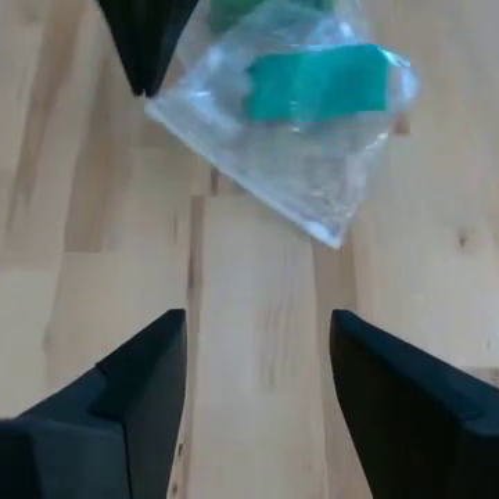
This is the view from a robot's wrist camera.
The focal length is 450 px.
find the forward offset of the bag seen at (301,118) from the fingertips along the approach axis approx. 27.6 cm
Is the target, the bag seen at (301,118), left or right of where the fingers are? right
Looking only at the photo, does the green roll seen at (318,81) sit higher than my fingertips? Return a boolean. true
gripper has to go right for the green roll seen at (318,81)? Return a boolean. true
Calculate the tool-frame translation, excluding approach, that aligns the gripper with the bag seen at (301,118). 5.5 cm right / 2.9 cm up
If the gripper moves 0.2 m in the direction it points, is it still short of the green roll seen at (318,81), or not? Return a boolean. true
